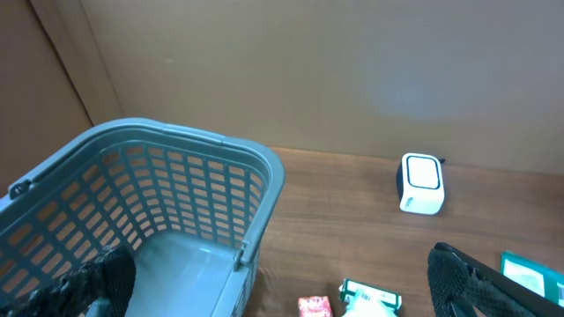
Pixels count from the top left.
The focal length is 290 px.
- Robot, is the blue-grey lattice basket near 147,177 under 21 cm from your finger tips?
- No.
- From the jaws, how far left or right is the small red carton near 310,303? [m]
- I'd say 0.047 m right.
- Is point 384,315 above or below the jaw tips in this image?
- In the image, point 384,315 is below the jaw tips.
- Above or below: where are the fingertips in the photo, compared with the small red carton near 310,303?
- The fingertips appear above the small red carton near 310,303 in the photo.
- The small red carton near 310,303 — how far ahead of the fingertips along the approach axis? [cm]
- That'd be 25.2 cm.
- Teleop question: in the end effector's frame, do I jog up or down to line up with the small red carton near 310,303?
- The gripper should go down.
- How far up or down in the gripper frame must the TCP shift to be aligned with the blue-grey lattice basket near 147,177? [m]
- Shift 0.165 m down.
